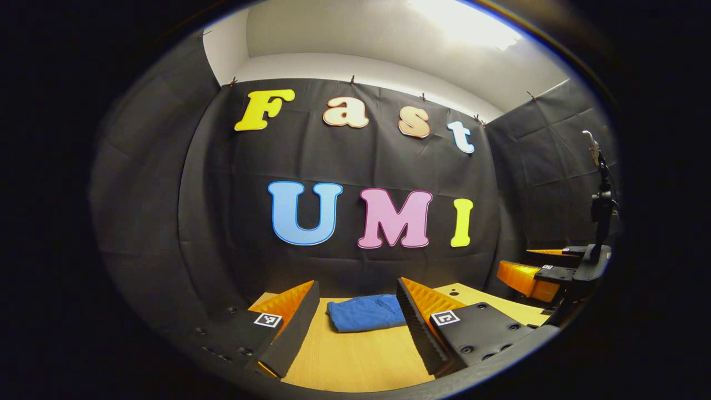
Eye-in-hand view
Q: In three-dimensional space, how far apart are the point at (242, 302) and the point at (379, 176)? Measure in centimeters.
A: 99.8 cm
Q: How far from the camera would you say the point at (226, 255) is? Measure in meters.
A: 0.657 m
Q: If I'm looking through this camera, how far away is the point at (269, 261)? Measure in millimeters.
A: 681 mm
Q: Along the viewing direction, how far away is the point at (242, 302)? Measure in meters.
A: 0.653 m
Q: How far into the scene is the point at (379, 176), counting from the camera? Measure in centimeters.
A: 74.5 cm
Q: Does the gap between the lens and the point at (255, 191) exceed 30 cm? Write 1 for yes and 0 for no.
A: 1
